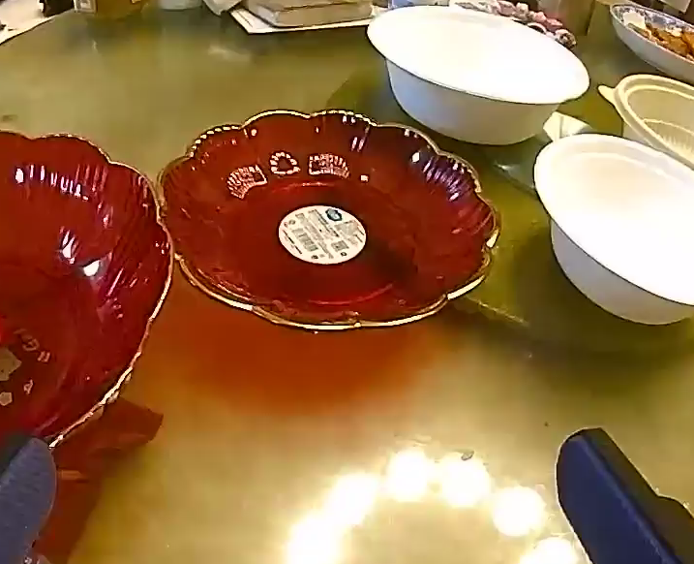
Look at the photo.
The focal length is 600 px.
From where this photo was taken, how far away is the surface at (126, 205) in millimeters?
242
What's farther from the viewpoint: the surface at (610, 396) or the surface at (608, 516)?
surface at (610, 396)
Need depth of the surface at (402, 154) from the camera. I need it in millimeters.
327
